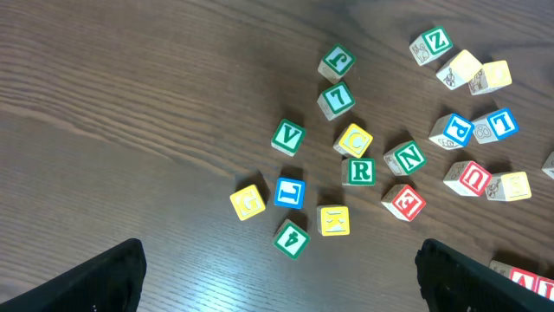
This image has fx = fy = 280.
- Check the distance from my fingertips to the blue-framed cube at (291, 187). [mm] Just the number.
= 212
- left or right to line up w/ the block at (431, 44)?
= right
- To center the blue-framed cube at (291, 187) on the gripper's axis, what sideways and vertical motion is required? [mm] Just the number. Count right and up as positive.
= 14, -93
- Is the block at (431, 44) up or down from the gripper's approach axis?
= up
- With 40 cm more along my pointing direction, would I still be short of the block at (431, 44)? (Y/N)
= N
